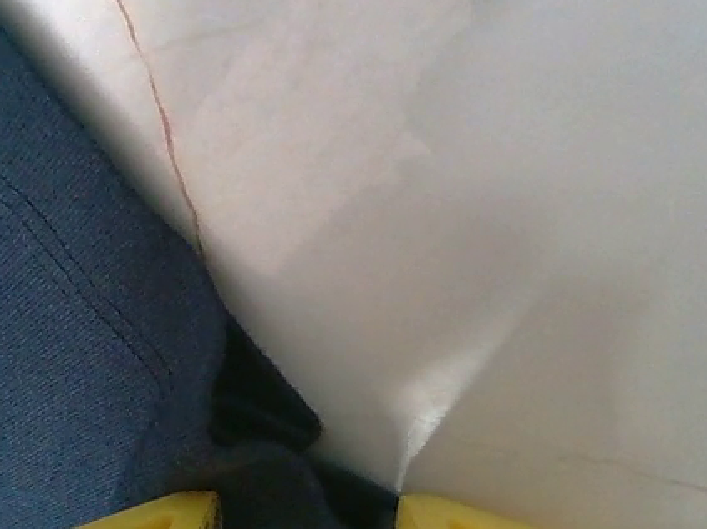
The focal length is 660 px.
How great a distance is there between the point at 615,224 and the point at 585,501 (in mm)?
36

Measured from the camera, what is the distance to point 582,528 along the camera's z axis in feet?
0.279

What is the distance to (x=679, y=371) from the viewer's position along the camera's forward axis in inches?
2.93

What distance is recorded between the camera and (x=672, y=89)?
65mm

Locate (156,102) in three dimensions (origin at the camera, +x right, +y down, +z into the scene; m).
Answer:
(-0.025, -0.021, 0.082)

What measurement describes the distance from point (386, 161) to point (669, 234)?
3.1 cm

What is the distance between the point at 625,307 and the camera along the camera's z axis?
2.90 inches

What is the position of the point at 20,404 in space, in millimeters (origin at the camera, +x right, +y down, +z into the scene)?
(-56, 24, 106)

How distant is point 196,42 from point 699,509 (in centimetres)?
8.2

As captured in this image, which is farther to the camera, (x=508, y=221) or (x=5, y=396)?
(x=5, y=396)

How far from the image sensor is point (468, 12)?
0.224 ft

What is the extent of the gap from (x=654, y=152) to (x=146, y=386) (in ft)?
0.242

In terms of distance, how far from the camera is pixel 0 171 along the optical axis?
0.091 metres

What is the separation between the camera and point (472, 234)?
0.249 ft

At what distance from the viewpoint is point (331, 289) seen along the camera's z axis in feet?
0.276

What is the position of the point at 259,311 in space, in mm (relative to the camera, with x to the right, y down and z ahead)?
(-13, 6, 89)

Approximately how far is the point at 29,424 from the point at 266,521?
0.154 ft

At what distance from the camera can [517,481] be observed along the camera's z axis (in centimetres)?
8.5

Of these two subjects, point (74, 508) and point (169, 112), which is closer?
point (169, 112)

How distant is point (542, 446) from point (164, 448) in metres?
0.051

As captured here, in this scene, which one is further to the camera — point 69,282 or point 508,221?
point 69,282
